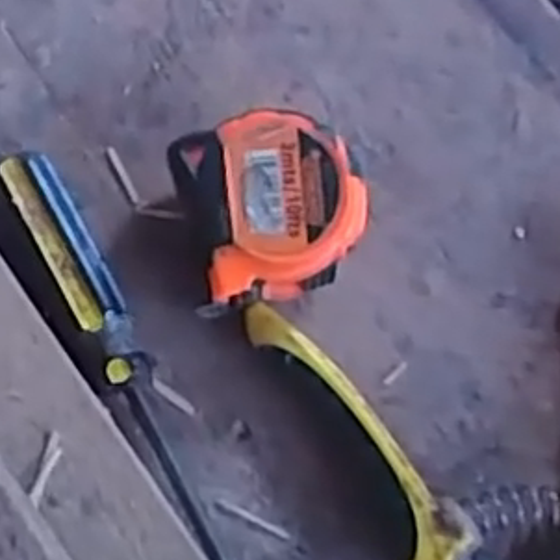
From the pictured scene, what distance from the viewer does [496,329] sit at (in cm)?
40.5

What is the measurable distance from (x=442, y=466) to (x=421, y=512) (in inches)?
1.10

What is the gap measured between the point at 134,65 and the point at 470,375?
164mm

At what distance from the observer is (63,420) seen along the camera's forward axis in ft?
1.141

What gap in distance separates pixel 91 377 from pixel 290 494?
7.7 cm

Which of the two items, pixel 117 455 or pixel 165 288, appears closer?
pixel 117 455

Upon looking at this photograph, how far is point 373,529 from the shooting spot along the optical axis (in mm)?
371

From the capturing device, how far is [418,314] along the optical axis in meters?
0.400

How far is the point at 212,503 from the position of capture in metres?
0.373

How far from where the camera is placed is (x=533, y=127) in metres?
0.420

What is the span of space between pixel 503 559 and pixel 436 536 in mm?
34

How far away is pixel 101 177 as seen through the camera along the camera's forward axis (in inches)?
15.94

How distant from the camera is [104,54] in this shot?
0.418 metres

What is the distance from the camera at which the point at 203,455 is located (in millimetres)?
379

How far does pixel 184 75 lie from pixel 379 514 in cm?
17.2

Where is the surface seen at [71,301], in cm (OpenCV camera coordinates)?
(-6.9, 0.7, 37.0)

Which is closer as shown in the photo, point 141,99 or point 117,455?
point 117,455

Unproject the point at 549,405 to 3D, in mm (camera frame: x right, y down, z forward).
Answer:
(92, 43, 393)

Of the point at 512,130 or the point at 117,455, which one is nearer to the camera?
the point at 117,455

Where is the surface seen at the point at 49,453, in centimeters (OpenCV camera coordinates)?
(-7.1, 5.3, 34.3)

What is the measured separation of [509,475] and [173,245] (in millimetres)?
138
